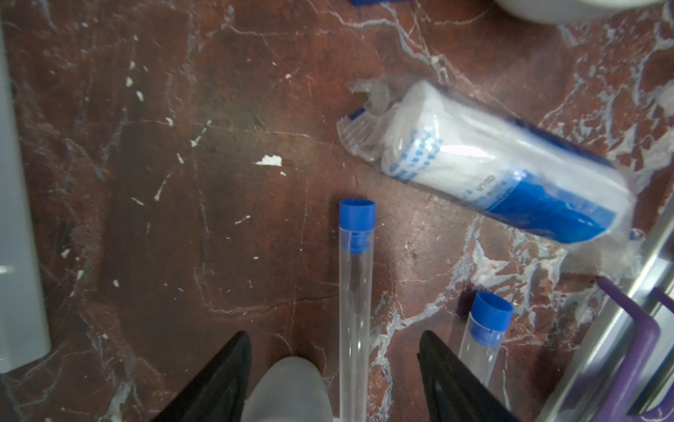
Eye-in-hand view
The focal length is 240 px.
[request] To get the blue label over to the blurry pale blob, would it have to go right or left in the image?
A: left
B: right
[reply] A
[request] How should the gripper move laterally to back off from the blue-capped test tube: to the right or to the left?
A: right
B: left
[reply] B
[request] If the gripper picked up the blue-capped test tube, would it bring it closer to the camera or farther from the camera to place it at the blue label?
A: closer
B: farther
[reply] A
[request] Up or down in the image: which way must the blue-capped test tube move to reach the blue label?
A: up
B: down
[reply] A
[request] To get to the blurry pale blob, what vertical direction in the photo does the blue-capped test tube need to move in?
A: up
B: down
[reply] B
